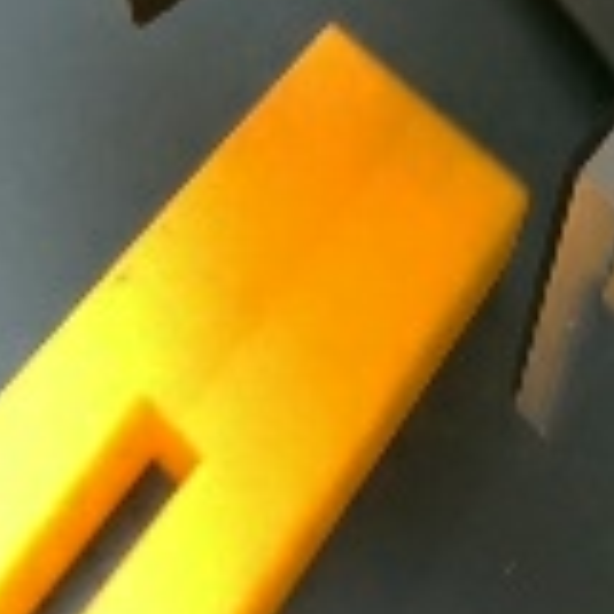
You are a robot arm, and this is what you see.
Q: Distance of the surface at (x=295, y=496) from camera < 300 millimeters? Reply YES or NO.
A: YES
Q: Which one is less deep in the scene, the surface at (x=364, y=536) or the surface at (x=484, y=65)?
A: Weighing the surface at (x=364, y=536) against the surface at (x=484, y=65) for camera distance, the nearer is the surface at (x=364, y=536).
Q: What is the depth value of the surface at (x=301, y=175), in mm?
A: The distance from the camera to the surface at (x=301, y=175) is 177 millimeters.
Q: Between the surface at (x=484, y=65) and the surface at (x=295, y=496), how far is it, in mm?
A: A straight line from the surface at (x=295, y=496) to the surface at (x=484, y=65) would be 107 millimeters long.
Q: Range to the surface at (x=542, y=232), in mm?
A: In this image, the depth of the surface at (x=542, y=232) is roughly 200 millimeters.
Q: What is the true 3D distance from the surface at (x=502, y=398) to the surface at (x=301, y=175), in mm?
A: The straight-line distance between the surface at (x=502, y=398) and the surface at (x=301, y=175) is 53 millimeters.
